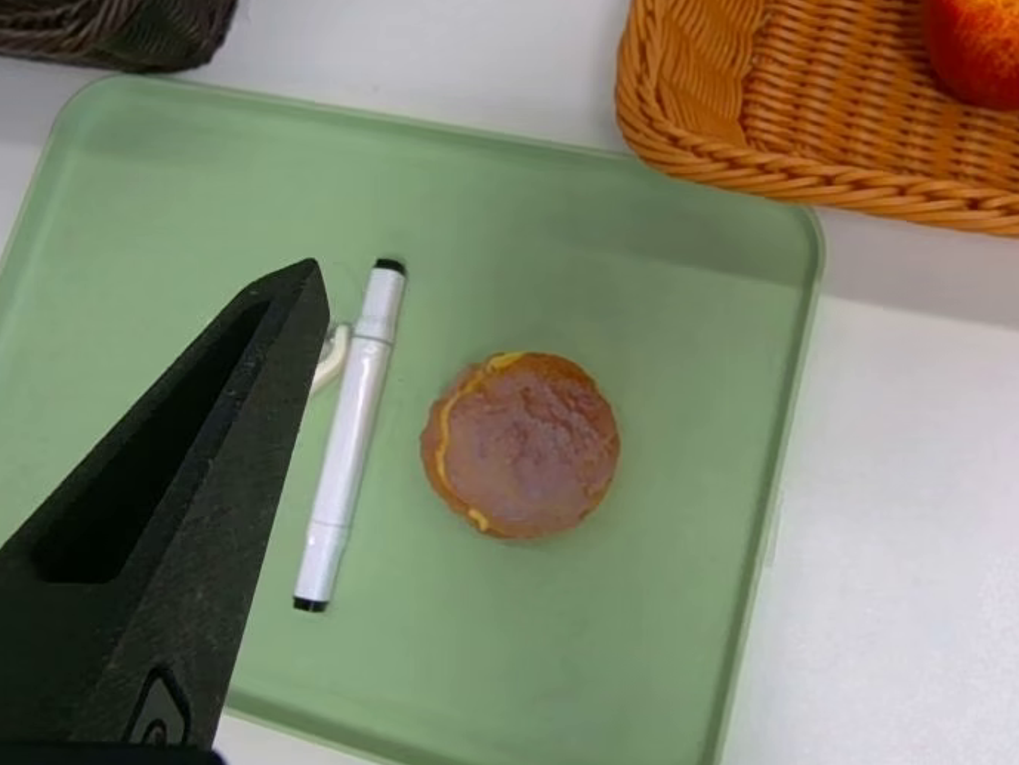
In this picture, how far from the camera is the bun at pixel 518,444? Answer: 35.4 centimetres
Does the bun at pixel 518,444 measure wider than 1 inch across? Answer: yes
